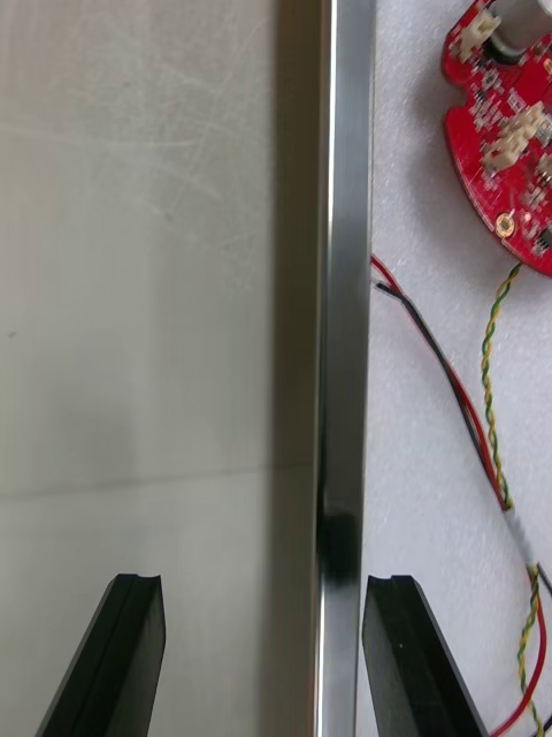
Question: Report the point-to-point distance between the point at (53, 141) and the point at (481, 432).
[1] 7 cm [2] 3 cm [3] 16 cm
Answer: 3

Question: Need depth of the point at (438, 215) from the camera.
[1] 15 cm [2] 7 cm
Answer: 1

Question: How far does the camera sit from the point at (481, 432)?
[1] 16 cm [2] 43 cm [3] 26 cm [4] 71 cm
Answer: 1

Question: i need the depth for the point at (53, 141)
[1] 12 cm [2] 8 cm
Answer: 1

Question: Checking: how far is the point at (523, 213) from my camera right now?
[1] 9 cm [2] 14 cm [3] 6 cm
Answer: 2

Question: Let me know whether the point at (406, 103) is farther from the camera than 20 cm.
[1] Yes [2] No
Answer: 2

